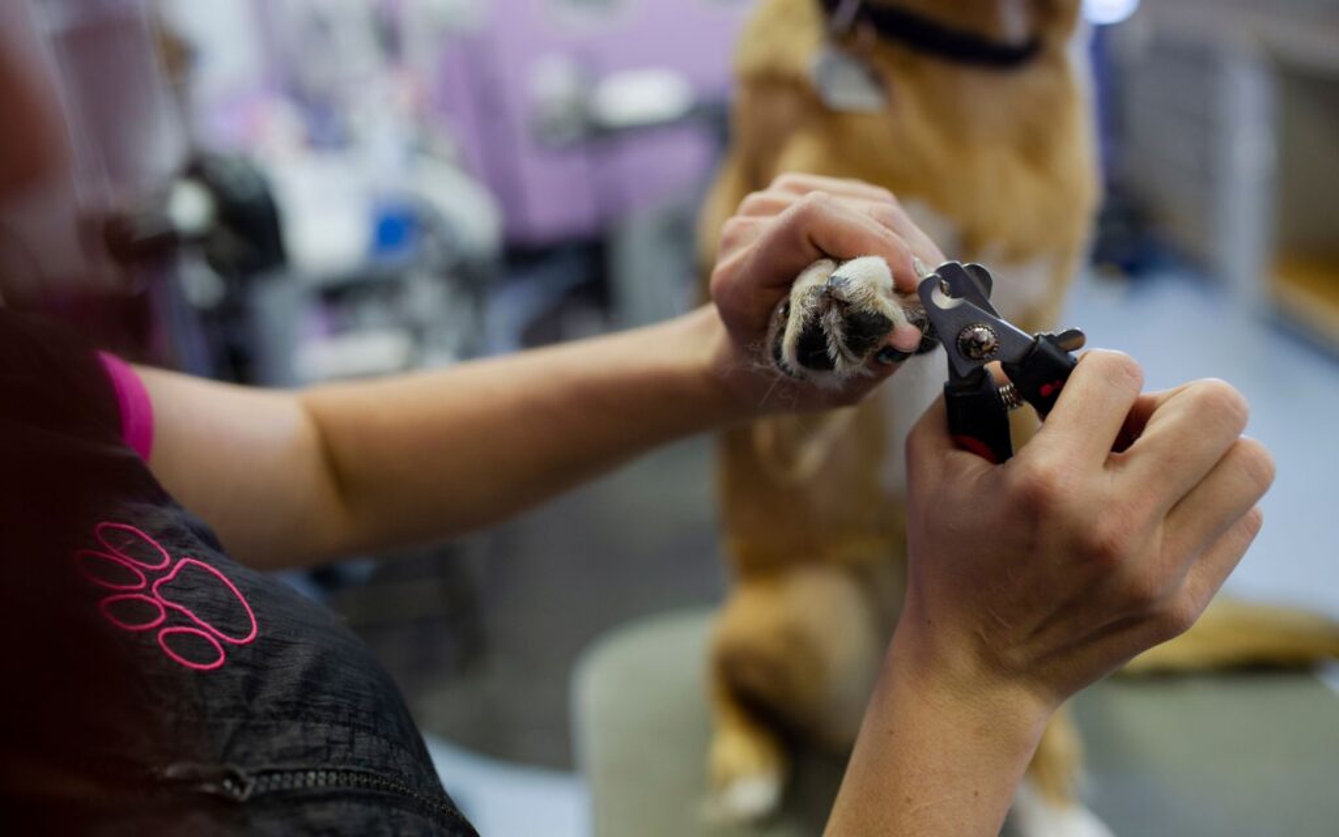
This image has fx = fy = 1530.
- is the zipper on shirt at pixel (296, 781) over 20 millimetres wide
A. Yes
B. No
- B
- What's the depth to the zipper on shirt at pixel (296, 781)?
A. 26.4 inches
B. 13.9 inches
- A
